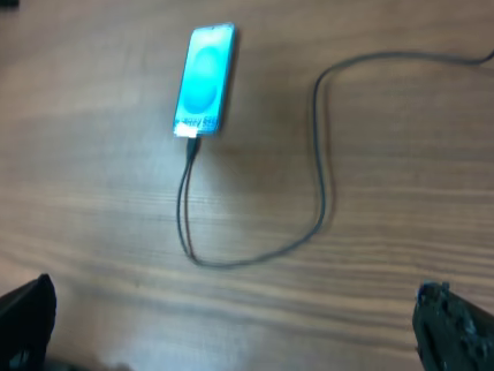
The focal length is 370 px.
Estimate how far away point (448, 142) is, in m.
0.348
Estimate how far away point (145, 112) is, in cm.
52.6
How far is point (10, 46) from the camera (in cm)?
72.9
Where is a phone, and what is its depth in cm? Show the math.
Pixel: (197, 119)
Edges: (194, 136), (214, 25)
Apparent size = sqrt((214 - 194)**2 + (136 - 25)**2) = 113 px
Real size ~ 15.4 cm
Depth = focal length * real size / apparent size = 370 * 15.4 / 113 = 50.4 cm
